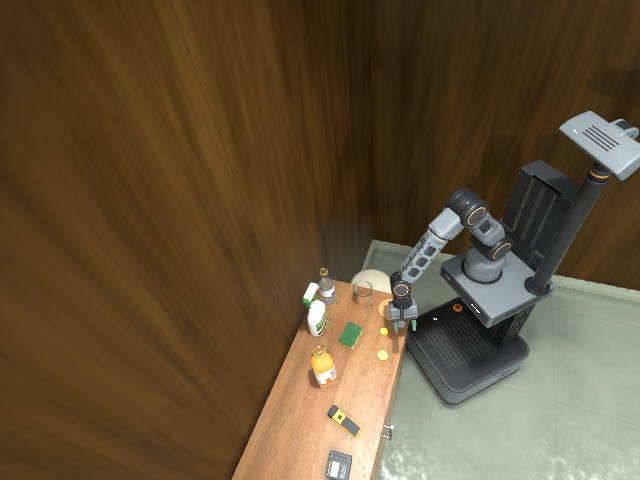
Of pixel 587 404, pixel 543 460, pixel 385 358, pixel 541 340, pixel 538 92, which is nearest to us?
pixel 385 358

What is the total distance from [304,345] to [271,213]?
61.8 cm

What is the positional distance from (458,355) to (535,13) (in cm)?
157.4

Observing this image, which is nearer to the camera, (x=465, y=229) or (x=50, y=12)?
(x=50, y=12)

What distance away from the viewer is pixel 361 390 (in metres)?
1.320

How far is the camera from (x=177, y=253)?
2.474 ft

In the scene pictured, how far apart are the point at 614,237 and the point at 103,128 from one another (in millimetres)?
2443

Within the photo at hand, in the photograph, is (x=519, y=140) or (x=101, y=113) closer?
(x=101, y=113)

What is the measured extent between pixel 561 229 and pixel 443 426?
1.272 metres

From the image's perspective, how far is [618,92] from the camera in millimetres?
1522

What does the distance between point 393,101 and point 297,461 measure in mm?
1669

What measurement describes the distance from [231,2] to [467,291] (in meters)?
1.236

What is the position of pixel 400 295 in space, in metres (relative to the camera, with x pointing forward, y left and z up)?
(1.258, -0.277, -0.191)

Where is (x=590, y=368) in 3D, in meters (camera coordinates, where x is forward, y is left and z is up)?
(2.040, -1.508, -0.717)

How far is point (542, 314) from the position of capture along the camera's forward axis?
7.506 ft

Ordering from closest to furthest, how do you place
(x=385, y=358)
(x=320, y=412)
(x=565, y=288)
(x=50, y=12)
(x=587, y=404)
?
1. (x=50, y=12)
2. (x=320, y=412)
3. (x=385, y=358)
4. (x=587, y=404)
5. (x=565, y=288)

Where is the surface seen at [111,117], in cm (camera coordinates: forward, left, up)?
(55.7, 31.7, 18.6)

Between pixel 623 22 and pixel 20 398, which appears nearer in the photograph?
pixel 20 398

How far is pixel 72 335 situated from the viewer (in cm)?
56.6

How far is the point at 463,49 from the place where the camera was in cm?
161.1

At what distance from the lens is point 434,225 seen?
115.5 centimetres

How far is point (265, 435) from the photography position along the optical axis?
1.256 meters

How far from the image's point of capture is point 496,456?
181.4cm
